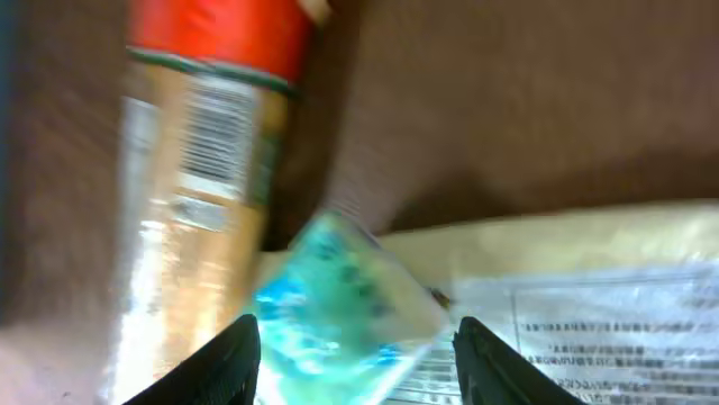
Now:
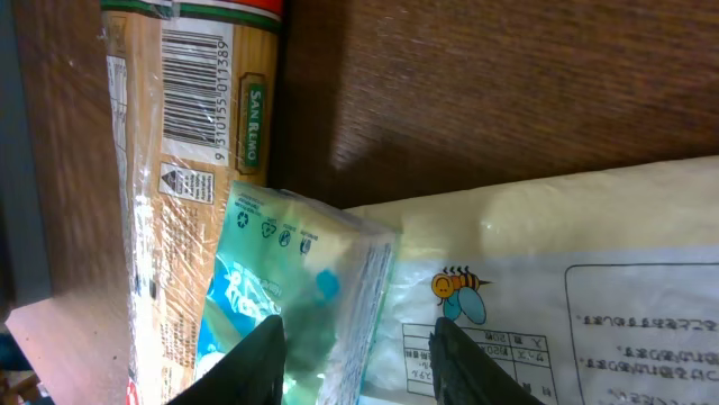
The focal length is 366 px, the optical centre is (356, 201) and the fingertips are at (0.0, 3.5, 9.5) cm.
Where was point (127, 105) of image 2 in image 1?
[153, 143]
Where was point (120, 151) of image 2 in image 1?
[133, 181]
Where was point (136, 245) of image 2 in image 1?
[134, 268]
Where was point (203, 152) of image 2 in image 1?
[218, 187]
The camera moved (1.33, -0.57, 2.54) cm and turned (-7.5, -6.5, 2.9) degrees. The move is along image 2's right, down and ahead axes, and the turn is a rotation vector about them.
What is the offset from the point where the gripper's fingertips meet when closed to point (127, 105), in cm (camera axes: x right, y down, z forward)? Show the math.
Match in image 1: (153, 143)
Lens distortion: small
Without the rotation = (153, 143) rotated by (7.5, 6.5, -2.9) degrees = (196, 106)
Parallax in x = 196 - 127 = 69 px
Pixels from centre = 196 - 356 = -160 px
Depth = (focal length × move right - pixels from centre × move ahead) / parallax = (366 × 1.33 - (-160) × 2.54) / 69 = (486.78 - (-406.4)) / 69 = 893.18 / 69 = 12.9 cm
Right of the camera = (x - centre x) × depth / focal length = (127 - 356) × 12.9 / 366 = -8.1 cm
Down from the camera = (y - centre y) × depth / focal length = (105 - 201) × 12.9 / 366 = -3.4 cm
Offset = (right, down, depth) - fingertips = (-8.1, -3.4, 12.9) - (0.0, 3.5, 9.5) = (-8.1, -6.9, 3.4) cm
Between the fingers? no
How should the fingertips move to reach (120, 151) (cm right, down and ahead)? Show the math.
Match in image 1: (133, 181)
Lens distortion: small
Without the rotation = (133, 181) rotated by (7.5, 6.5, -2.9) degrees = (182, 145)
Parallax in x = 182 - 120 = 62 px
Pixels from centre = 182 - 356 = -174 px
Depth = (focal length × move right - pixels from centre × move ahead) / parallax = (366 × 1.33 - (-174) × 2.54) / 62 = (486.78 - (-441.96)) / 62 = 928.74 / 62 = 15.0 cm
Right of the camera = (x - centre x) × depth / focal length = (120 - 356) × 15.0 / 366 = -9.7 cm
Down from the camera = (y - centre y) × depth / focal length = (151 - 201) × 15.0 / 366 = -2.0 cm
Offset = (right, down, depth) - fingertips = (-9.7, -2.0, 15.0) - (0.0, 3.5, 9.5) = (-9.7, -5.5, 5.5) cm
Between the fingers? no
